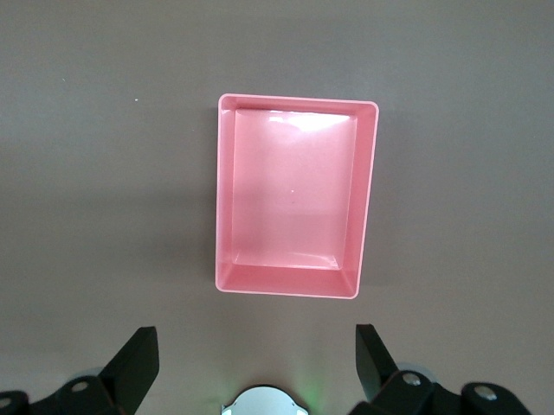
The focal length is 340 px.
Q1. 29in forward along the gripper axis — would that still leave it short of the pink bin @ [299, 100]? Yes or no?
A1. No

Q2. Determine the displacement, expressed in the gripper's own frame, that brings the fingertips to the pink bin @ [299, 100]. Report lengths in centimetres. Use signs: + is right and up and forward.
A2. (4.5, 18.4, 37.1)

